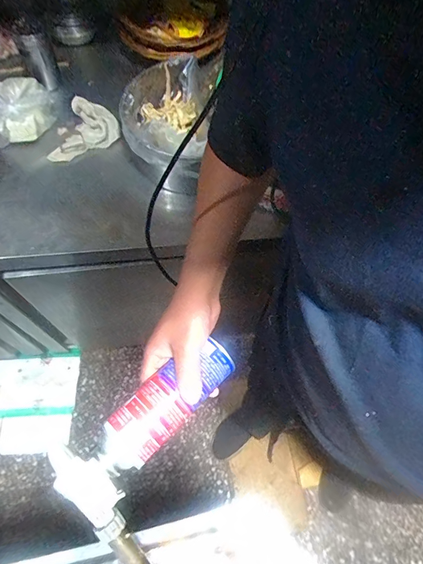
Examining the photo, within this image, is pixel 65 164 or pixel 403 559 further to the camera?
pixel 403 559

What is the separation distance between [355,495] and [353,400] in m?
1.168

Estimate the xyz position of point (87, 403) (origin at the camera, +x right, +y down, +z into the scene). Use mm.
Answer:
(-446, 438, 1344)

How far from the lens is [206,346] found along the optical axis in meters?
0.450

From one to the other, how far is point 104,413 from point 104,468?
98.3cm

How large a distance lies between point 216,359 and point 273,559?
1.050 m

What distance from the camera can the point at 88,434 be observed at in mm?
1309

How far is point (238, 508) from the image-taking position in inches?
48.06

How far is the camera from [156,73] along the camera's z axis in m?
0.843

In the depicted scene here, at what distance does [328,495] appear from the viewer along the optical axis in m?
1.242

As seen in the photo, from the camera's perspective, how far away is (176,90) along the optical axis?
876 mm

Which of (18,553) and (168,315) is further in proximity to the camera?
(18,553)

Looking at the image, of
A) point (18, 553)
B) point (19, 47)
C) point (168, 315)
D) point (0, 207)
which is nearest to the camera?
point (168, 315)

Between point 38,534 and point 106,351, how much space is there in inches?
23.29

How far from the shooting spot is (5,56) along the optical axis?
1015 millimetres

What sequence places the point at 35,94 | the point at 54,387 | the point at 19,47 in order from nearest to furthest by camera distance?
the point at 35,94, the point at 19,47, the point at 54,387

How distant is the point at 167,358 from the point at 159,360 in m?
0.011

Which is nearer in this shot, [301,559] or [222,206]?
[222,206]

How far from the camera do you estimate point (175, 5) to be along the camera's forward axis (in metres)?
0.989

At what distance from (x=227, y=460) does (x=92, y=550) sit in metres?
0.822

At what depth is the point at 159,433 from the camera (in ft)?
1.377

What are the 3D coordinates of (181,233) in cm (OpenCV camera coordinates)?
(-6.6, -10.8, 82.5)

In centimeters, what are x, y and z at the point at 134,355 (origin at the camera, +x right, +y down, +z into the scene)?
(-29.6, 28.0, 142.9)
